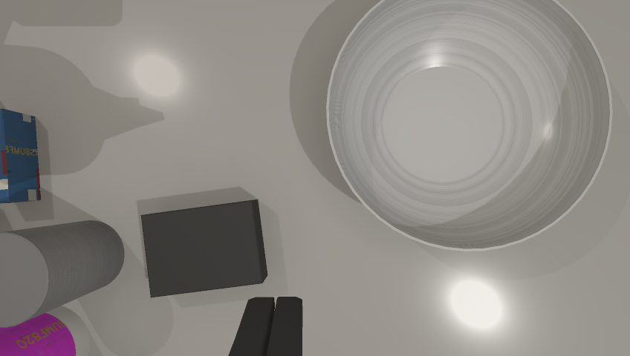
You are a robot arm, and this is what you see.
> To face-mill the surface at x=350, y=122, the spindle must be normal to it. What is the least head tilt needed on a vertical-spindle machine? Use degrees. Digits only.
39
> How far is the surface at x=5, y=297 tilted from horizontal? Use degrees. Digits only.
0
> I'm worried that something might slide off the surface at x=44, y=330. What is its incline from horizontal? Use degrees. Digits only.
90
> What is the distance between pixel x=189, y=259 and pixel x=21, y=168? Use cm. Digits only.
13.7
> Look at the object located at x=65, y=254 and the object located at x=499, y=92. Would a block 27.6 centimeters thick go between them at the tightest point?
No
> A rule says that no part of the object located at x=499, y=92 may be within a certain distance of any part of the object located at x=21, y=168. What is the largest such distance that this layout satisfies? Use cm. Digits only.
21.5
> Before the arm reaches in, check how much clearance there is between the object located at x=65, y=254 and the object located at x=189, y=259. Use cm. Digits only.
2.7
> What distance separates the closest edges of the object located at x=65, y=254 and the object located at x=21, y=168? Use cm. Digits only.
3.0
